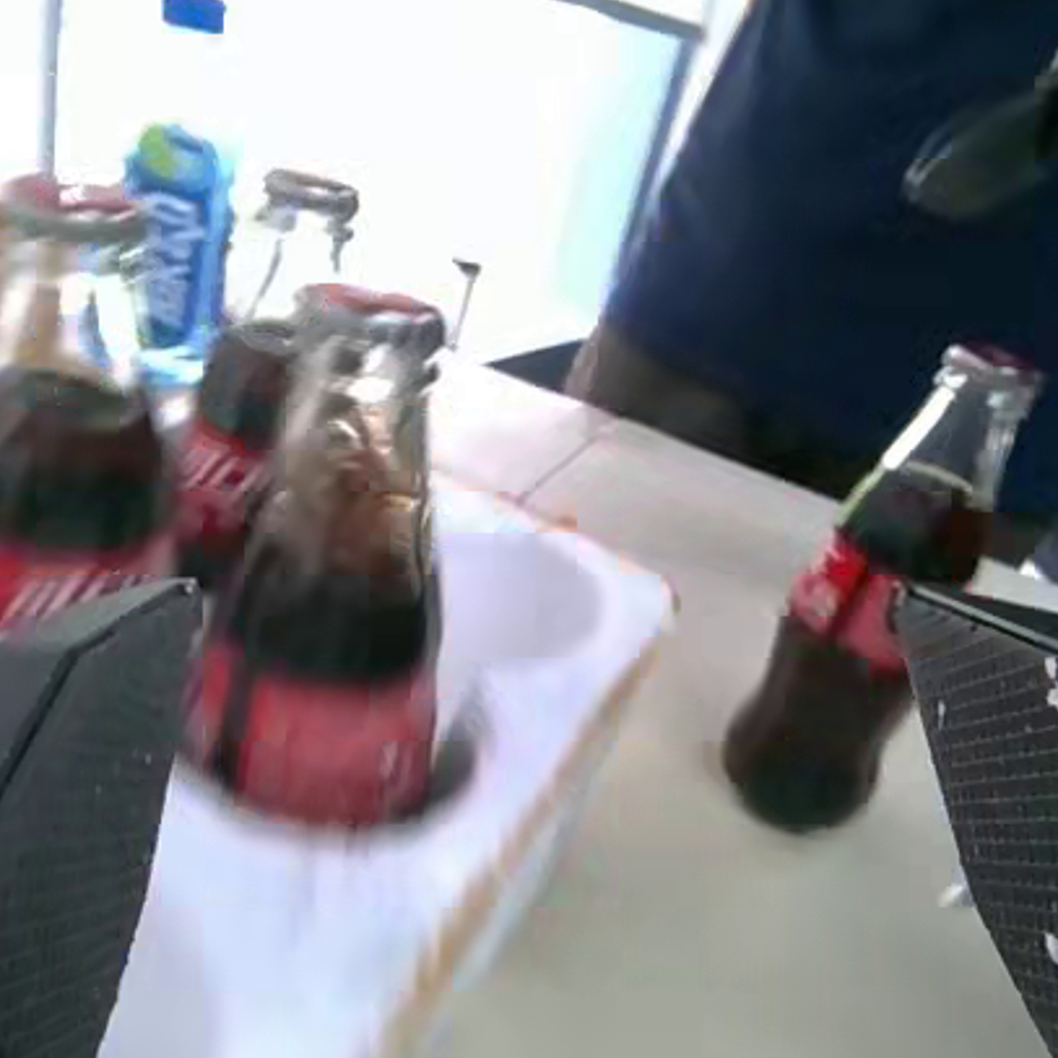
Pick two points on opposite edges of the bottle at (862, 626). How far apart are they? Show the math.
Real span ≈ 17.5 cm
Edge pixels: (770, 822), (991, 352)
Apparent span = √((991 - 770)² + (822 - 352)²) = 519 px
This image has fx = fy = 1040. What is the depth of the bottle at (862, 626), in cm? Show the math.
Depth = focal length × real span / apparent span = 1040 × 17.5 / 519 = 35.1 cm
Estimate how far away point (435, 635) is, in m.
0.20
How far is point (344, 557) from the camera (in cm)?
18.7
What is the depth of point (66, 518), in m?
0.21
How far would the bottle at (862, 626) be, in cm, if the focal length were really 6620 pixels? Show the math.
Depth = focal length × real span / apparent span = 6620 × 17.5 / 519 = 223.2 cm
